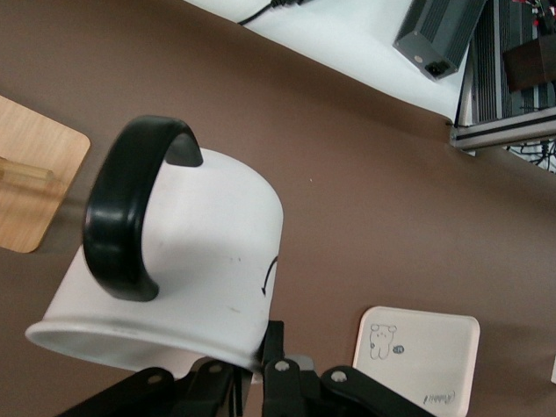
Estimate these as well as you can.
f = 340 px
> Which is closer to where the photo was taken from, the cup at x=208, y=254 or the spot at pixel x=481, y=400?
the cup at x=208, y=254
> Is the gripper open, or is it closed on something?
It looks closed on the rim of the white mug.
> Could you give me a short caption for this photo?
Gripper at a white mug
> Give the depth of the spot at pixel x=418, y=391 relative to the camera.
roughly 25.7 inches
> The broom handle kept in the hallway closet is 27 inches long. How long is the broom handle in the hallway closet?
27 inches
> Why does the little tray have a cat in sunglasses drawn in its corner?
The drawing in the corner is actually a simple bear-like figure, with no sunglasses.
